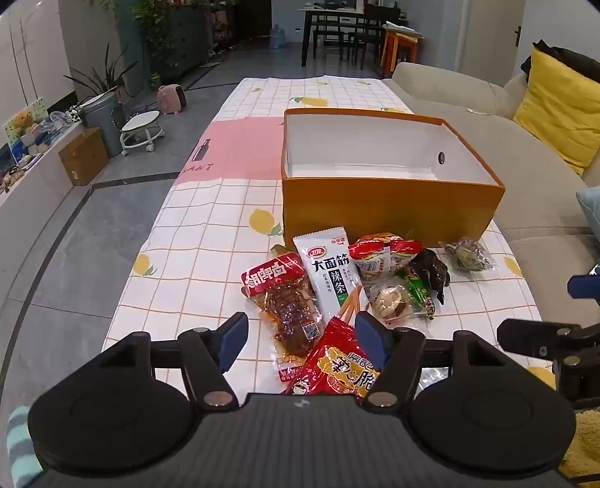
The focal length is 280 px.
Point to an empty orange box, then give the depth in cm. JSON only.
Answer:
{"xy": [390, 201], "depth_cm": 30.1}

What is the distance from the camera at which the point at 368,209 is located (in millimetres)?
310

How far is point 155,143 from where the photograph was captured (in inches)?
56.09

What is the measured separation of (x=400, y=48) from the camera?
2.034 m

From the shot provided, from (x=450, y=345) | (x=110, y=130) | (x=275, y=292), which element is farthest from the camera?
(x=110, y=130)

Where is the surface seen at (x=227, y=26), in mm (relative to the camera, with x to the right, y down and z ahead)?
(-1335, -4072, 3716)

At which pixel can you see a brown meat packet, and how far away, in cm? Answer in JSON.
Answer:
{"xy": [287, 304], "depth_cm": 28.8}

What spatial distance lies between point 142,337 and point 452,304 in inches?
13.10

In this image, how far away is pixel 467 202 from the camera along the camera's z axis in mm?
301

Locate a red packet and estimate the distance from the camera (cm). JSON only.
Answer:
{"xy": [338, 364], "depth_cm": 24.2}

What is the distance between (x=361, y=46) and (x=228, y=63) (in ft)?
6.070

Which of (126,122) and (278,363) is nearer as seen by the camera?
(278,363)

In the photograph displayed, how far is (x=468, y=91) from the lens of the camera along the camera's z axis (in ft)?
2.864

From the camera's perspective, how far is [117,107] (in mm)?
1260

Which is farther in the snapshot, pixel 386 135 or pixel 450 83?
pixel 450 83

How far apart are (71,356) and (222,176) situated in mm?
760

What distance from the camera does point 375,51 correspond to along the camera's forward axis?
2782mm

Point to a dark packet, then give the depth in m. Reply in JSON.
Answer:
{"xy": [431, 270], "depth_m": 0.305}

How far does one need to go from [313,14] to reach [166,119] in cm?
211.4

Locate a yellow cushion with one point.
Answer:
(559, 113)

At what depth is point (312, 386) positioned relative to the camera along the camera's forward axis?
0.229 m

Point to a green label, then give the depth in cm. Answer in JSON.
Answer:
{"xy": [332, 274], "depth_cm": 30.3}

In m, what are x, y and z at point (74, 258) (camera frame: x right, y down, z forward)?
(-0.930, 0.027, 0.867)
